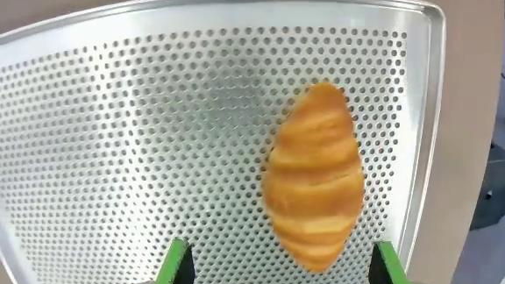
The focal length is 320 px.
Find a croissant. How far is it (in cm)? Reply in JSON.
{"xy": [316, 173], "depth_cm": 19.5}
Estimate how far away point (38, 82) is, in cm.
18.1
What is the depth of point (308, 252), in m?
0.220
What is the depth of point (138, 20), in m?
0.181
